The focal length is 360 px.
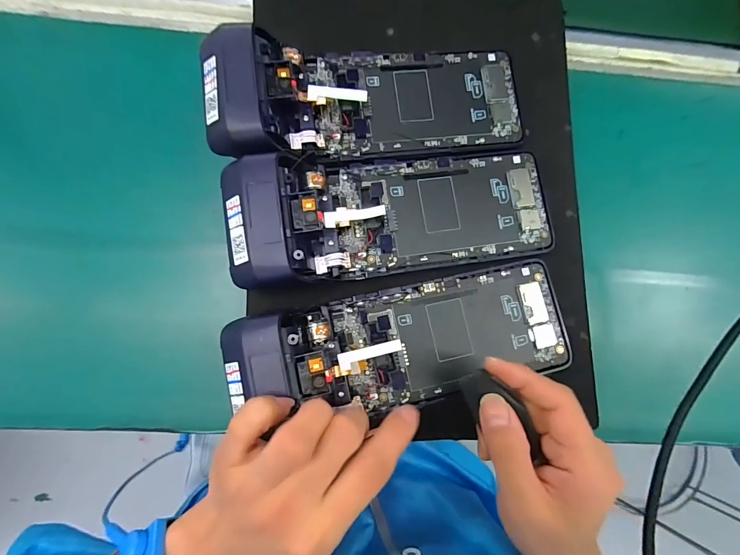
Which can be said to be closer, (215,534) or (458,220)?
(215,534)

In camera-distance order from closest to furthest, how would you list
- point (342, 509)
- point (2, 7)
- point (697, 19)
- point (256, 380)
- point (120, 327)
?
point (342, 509), point (256, 380), point (2, 7), point (697, 19), point (120, 327)

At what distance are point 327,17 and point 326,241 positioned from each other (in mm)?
200

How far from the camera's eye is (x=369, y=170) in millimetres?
255

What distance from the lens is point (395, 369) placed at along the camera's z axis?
0.23 metres

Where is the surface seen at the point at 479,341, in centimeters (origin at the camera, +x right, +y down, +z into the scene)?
(7.6, 4.4, 24.7)

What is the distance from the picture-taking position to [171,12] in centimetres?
28.0

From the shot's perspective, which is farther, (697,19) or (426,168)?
(697,19)

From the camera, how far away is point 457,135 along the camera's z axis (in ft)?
0.87

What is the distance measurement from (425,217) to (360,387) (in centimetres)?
12.6

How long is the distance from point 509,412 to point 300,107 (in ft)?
0.76

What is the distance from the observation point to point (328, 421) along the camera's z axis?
0.555 feet

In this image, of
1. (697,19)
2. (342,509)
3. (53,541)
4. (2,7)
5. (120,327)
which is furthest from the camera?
(120,327)

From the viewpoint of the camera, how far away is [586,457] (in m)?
0.18

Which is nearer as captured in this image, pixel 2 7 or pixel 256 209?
pixel 256 209

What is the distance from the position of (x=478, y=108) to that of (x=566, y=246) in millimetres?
124

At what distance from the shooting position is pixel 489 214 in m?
0.26

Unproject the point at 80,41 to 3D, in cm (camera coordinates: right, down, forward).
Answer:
(-31.8, -25.9, 39.0)

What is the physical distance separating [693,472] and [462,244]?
4.075ft

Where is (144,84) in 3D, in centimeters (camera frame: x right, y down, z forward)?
(-30.0, -25.7, 47.2)

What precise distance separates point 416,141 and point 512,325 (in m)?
0.15

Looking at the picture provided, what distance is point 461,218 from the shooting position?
258mm

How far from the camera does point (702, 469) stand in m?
0.97
